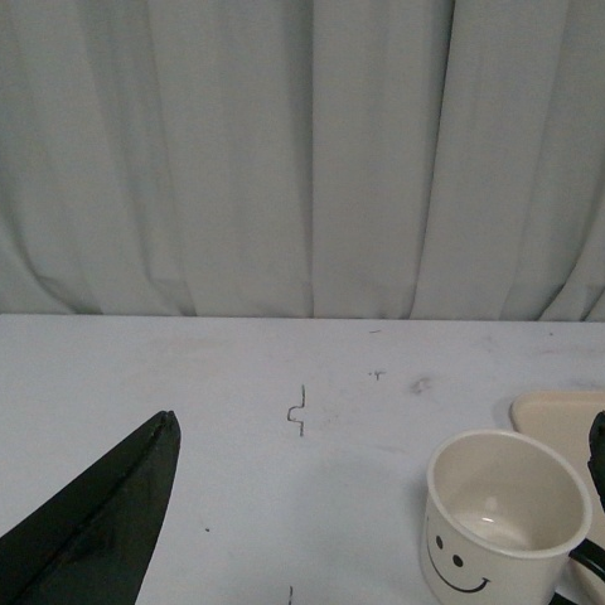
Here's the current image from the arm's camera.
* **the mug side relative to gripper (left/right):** Right.
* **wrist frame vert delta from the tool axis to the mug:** 0.24 m down.
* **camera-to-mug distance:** 0.37 m.
